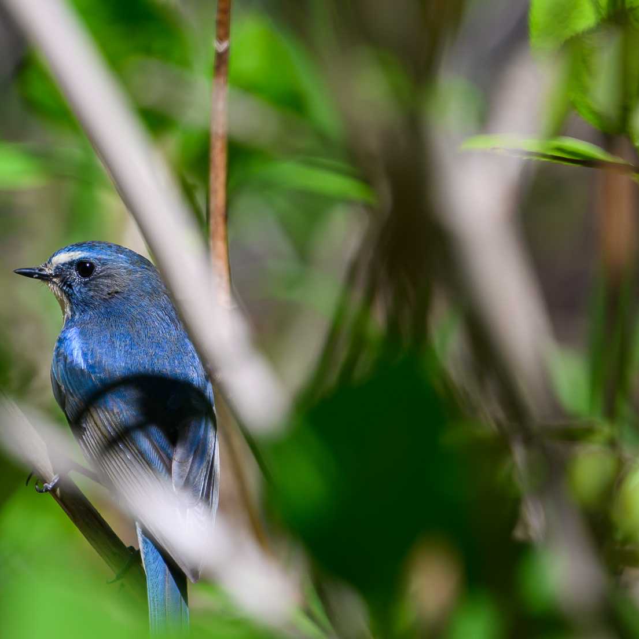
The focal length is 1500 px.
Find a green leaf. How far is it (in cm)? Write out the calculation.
Position in the image: (540, 147)
Endpoints: (464, 141), (625, 162)
Size in the image = √((625 − 464)² + (162 − 141)²) = 162 px
Real size ≈ 5.0 cm
Depth = focal length × real size ÷ size in the image = 1500 × 5.0 ÷ 162 = 46.3 cm
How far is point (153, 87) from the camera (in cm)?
64.6
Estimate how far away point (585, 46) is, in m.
0.449
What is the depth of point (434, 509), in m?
0.386
